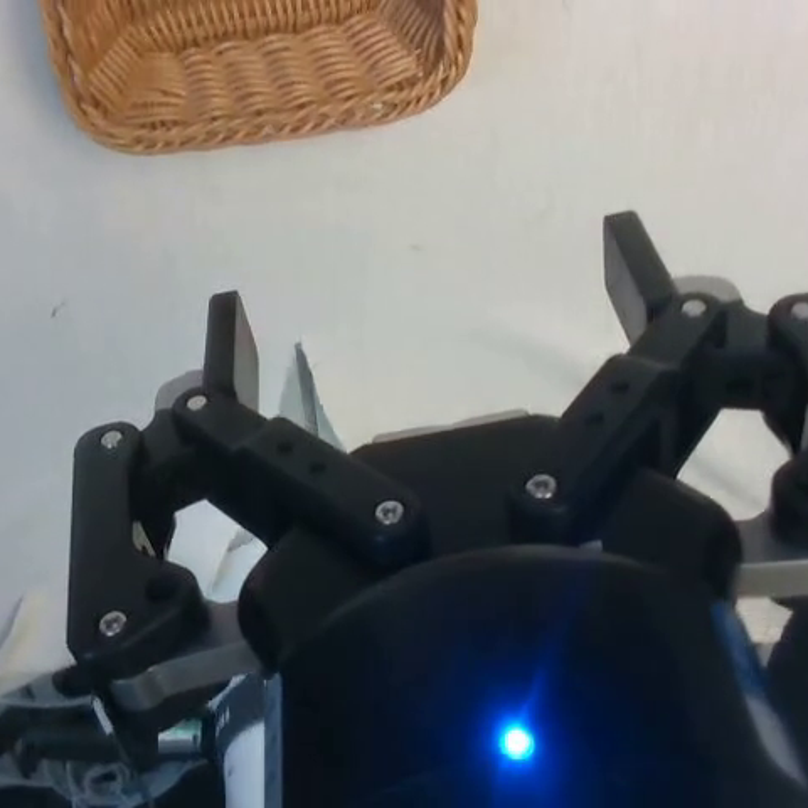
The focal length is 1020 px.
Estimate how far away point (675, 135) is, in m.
0.60
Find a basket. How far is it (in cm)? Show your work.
Position in the image: (160, 74)
Opposite edges: (59, 76), (462, 76)
Apparent size = 462 - 59 = 403 px
Real size ≈ 18.7 cm
Distance from the camera = focal length × real size / apparent size = 1020 × 18.7 / 403 = 47.3 cm
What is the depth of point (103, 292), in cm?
63.3
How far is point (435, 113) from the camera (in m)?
0.57
